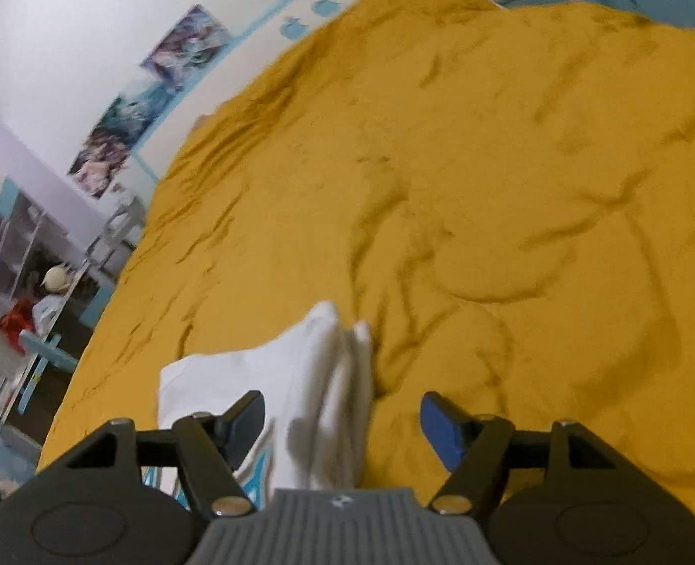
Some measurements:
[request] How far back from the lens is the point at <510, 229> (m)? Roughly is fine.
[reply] ~0.23m
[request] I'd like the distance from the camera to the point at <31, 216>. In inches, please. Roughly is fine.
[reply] ~68in
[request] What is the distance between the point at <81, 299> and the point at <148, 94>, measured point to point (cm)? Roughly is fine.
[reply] ~130cm
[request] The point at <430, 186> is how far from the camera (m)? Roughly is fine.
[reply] ~0.34m
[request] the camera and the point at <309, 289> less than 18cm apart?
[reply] No
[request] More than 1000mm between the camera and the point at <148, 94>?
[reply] Yes
